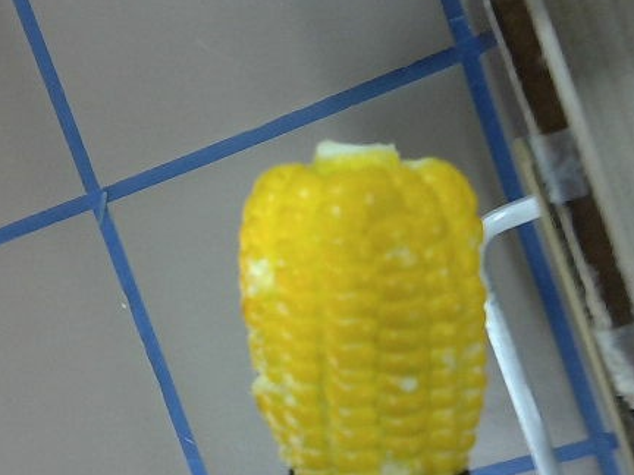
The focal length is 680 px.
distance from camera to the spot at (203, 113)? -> 41 centimeters.
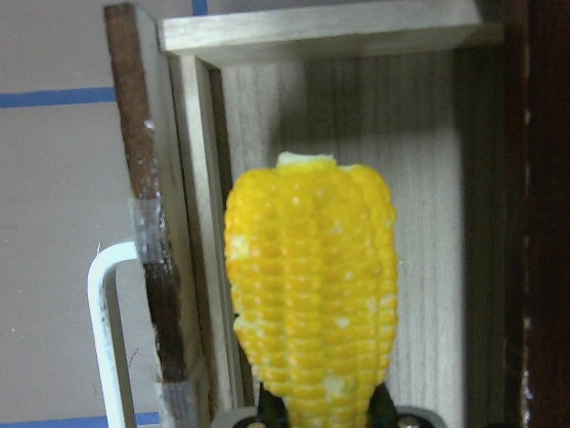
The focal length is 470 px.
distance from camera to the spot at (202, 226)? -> 17 centimeters.
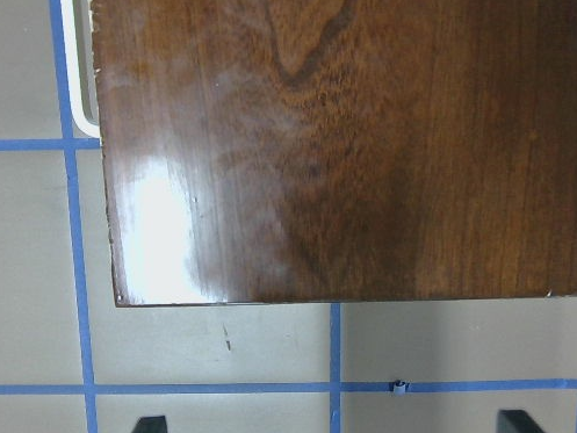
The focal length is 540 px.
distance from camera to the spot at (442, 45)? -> 27 centimeters.
